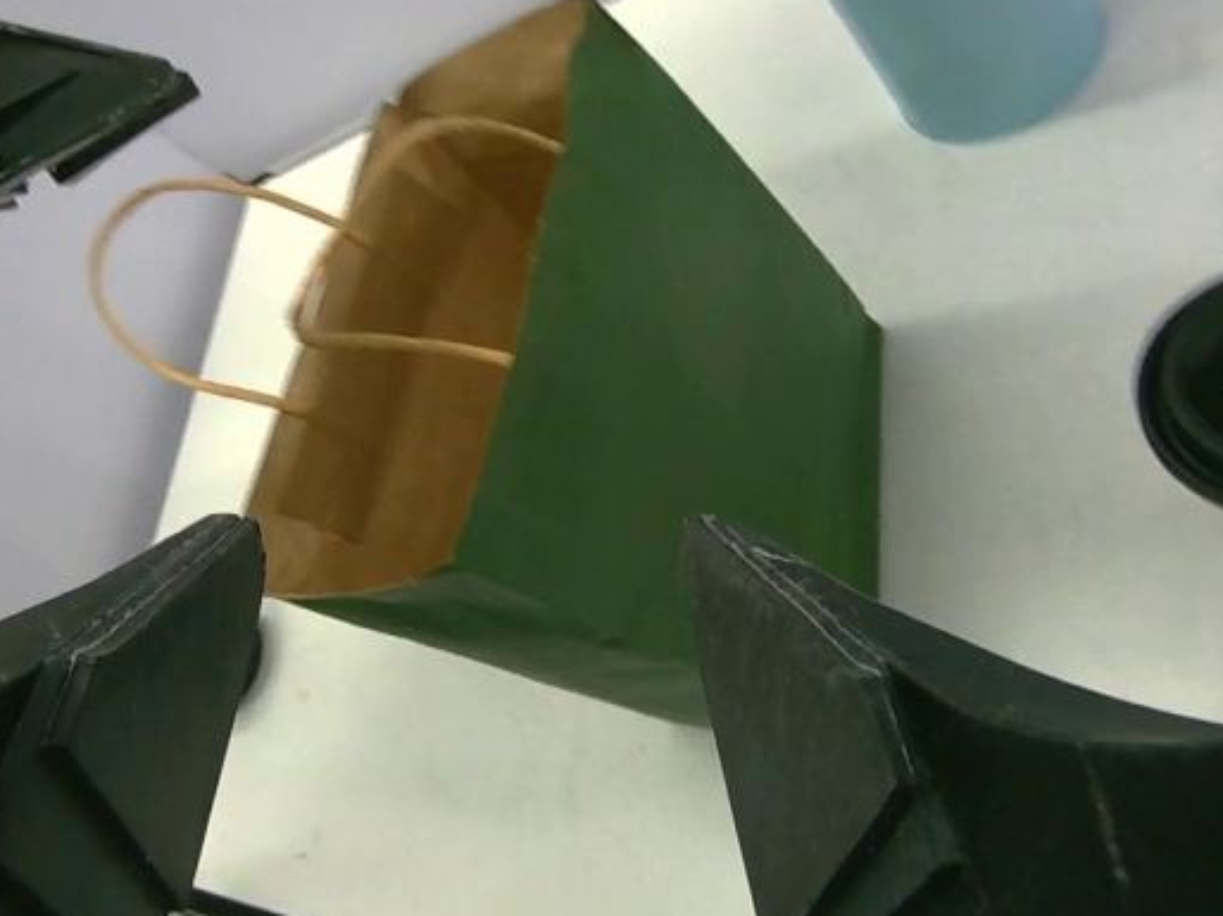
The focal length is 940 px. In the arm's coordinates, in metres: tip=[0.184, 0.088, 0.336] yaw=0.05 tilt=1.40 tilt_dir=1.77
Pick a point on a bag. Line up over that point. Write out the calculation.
Bag: pixel (669, 389)
Going straight down, the gripper lands at: (1023, 696)
Error right in the image ≈ -0.046 m
Error up in the image ≈ 0.086 m
Image right, in the arm's axes = (cos(yaw), sin(yaw)) = (cos(0.05), sin(0.05)) = (0.999, 0.050)
Image up, in the arm's axes = (-sin(yaw), cos(yaw)) = (-0.050, 0.999)
Move = error right · image right + error up · image up = -0.046 · (0.999, 0.050) + 0.086 · (-0.050, 0.999) = (-0.050, 0.084) m
Target = tip + move = (0.184, 0.088) + (-0.050, 0.084) = (0.134, 0.172) m
Distance to move = √((-0.050)² + 0.084²) = 0.098 m
Lined up to begin with (within 0.02 m)? 0.098 ≥ 0.02, so no
